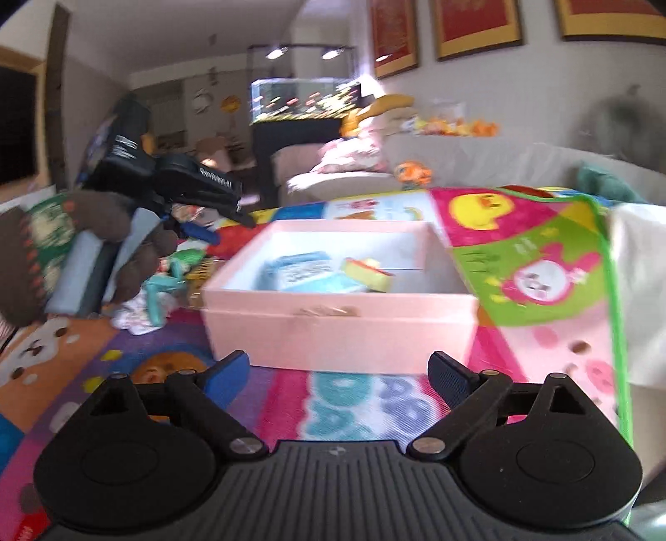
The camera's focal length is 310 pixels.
The straight-line distance between point (283, 203) and the fish tank at (303, 99) is 103 centimetres.
The straight-line distance between the blue packet at (303, 270) and the pink box at (341, 328) is 11 centimetres.
The straight-line distance between point (229, 378) and the colourful play mat at (345, 400) is 11 centimetres.
The straight-line distance between point (308, 15) and point (364, 93) is 163 centimetres.
The straight-line distance between point (297, 172) and point (469, 302) is 215 centimetres.
